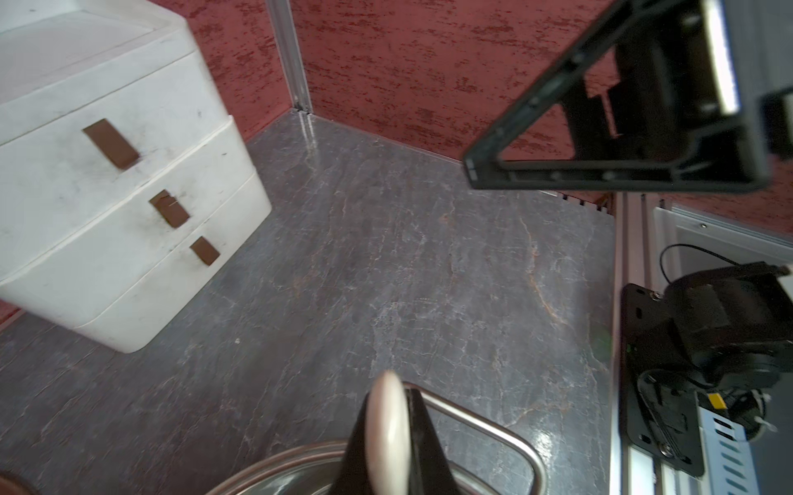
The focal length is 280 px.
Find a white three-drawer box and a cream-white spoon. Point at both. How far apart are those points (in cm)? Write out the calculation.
White three-drawer box: at (108, 192), depth ≈ 26.3 cm
Cream-white spoon: at (387, 427), depth ≈ 7.4 cm
Offset in the image plane ≈ 28.4 cm
Depth offset = 26.3 − 7.4 = 18.9 cm
Straight-line distance = √(offset in the image plane² + depth offset²) = √(28.4² + 18.9²) = 34.1 cm
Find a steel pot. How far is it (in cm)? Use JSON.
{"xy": [279, 467], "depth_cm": 14.7}
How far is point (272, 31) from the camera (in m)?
0.594
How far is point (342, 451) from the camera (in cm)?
15.1
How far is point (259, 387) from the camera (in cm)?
32.2
